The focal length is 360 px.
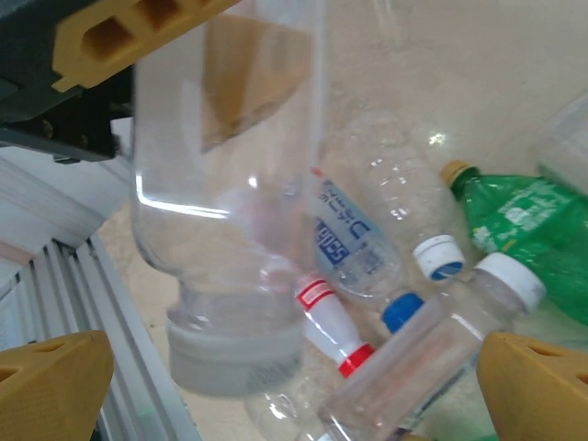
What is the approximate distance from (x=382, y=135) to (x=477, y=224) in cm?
10.5

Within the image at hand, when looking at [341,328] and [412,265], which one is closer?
[341,328]

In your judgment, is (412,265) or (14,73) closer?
(14,73)

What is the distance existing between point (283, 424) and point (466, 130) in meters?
0.31

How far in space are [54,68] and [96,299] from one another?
1.588 ft

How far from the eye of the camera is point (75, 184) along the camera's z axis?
0.55 metres

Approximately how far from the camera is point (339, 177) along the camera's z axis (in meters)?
0.38

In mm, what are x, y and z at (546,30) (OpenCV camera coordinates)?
(255, -188, 359)

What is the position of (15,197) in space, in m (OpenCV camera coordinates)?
(-0.398, -0.029, 0.516)

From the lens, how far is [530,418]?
0.07 meters

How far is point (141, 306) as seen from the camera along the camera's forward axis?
0.42 metres

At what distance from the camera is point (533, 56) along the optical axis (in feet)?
1.15

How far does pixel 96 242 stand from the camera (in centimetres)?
54.2

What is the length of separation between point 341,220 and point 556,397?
22.5cm

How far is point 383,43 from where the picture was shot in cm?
45.5

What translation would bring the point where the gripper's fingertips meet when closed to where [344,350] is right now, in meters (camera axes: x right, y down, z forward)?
(0.038, 0.063, 0.170)

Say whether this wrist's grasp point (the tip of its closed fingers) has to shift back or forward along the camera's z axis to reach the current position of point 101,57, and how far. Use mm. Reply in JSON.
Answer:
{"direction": "back", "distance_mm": 24}

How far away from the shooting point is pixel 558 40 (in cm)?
34.8

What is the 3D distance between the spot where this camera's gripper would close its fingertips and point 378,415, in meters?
0.15

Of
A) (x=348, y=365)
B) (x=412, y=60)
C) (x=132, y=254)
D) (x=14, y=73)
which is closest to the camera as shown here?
(x=14, y=73)

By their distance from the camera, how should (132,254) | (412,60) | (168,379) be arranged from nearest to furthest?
(168,379)
(412,60)
(132,254)

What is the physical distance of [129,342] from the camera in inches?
16.03

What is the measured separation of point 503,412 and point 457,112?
1.096 feet

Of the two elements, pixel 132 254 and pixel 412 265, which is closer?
pixel 412 265

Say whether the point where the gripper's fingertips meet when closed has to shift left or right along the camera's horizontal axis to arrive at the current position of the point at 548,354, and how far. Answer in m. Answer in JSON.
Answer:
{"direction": "right", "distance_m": 0.055}

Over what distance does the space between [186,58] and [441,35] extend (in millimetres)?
430

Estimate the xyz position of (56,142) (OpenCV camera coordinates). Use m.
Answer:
(-0.063, -0.020, 0.097)
